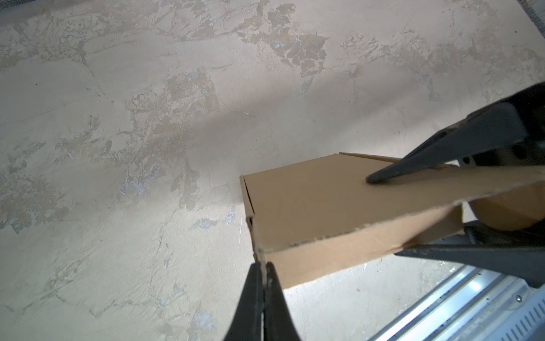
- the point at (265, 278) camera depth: 8.2 centimeters
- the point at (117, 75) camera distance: 31.8 centimeters
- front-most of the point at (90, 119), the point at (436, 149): The point at (436, 149)
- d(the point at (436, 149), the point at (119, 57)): 43.7 centimeters
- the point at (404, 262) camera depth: 30.5 centimeters
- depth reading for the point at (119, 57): 32.4 centimeters
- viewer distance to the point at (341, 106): 34.1 centimeters
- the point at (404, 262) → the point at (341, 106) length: 26.1 centimeters
